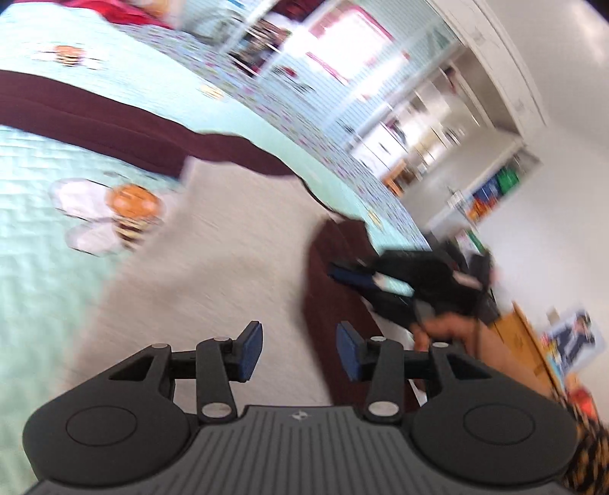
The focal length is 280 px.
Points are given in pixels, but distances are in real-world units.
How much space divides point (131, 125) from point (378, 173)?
247.1cm

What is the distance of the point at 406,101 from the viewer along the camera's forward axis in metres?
2.093

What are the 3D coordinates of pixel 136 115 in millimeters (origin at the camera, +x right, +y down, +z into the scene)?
(-204, -176, 278)

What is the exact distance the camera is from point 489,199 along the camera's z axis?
7.781 ft

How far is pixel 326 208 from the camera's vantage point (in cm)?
53.9

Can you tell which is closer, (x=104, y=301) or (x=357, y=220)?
(x=104, y=301)

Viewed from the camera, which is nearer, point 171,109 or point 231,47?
point 171,109

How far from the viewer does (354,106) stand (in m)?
2.118

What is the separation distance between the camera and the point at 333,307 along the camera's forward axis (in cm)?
28.9

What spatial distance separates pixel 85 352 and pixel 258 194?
27.9 cm

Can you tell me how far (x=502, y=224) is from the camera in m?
2.128

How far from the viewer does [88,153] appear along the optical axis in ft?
0.626

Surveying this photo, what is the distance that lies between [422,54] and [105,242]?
2.651 metres

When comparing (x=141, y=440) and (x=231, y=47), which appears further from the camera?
(x=231, y=47)

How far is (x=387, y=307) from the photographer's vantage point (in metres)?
0.349

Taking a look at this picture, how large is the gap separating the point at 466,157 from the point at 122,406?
3.435 metres

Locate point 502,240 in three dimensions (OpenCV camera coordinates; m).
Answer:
(1.805, -0.152, 2.056)

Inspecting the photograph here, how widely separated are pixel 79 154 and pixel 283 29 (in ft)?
8.056

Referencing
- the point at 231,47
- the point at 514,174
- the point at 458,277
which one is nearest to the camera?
the point at 458,277

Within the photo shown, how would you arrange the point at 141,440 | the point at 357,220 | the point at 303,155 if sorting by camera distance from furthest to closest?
the point at 303,155 > the point at 357,220 > the point at 141,440

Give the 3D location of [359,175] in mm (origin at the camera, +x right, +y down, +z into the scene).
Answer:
(272, -375, 1239)

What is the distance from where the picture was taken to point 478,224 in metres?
2.372

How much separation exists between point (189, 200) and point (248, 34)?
91.38 inches
